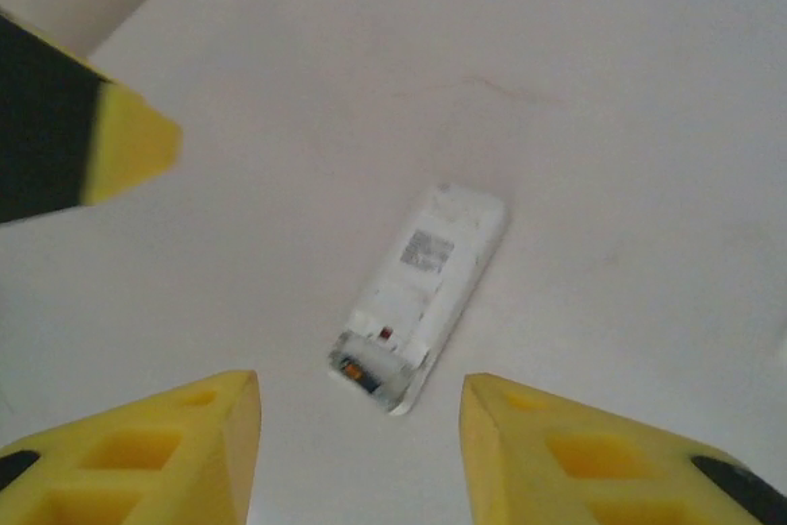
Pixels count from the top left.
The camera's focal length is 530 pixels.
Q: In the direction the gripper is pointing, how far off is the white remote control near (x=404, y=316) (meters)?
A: 0.155 meters
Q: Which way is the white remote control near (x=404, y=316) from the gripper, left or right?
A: right
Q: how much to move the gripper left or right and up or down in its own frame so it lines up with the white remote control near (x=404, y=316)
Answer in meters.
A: 0.024 meters to the right, 0.104 meters down
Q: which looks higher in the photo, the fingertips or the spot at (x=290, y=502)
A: the fingertips
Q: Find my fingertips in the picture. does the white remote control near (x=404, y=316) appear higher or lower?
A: higher
